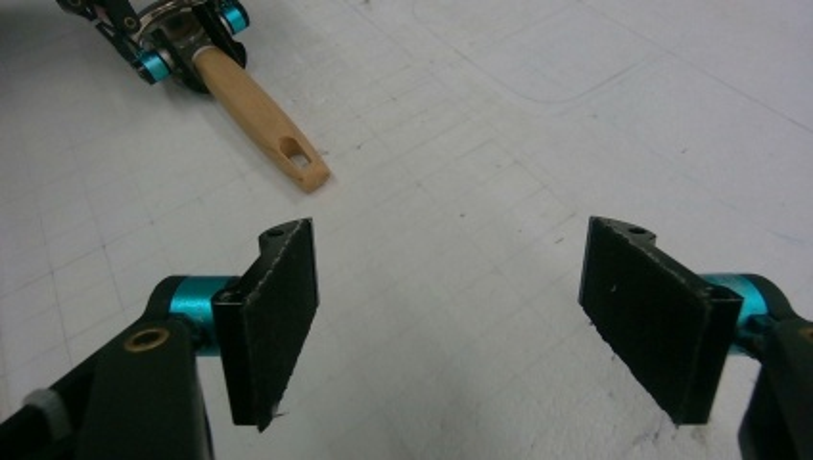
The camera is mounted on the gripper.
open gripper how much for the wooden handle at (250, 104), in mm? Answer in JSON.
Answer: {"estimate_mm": 21}
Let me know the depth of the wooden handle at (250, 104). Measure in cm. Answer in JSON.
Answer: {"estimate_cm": 21.9}
